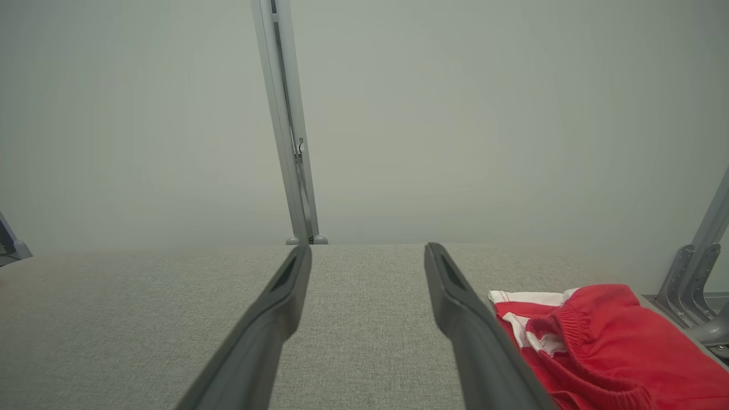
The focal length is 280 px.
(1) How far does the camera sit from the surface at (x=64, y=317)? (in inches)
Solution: 12.7
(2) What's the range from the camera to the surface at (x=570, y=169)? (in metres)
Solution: 0.638
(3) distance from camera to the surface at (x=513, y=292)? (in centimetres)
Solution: 34.1
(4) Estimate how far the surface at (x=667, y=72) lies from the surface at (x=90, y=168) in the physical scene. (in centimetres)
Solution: 140.4
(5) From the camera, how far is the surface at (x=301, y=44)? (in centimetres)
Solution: 59.8
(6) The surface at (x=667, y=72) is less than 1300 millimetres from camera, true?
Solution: yes
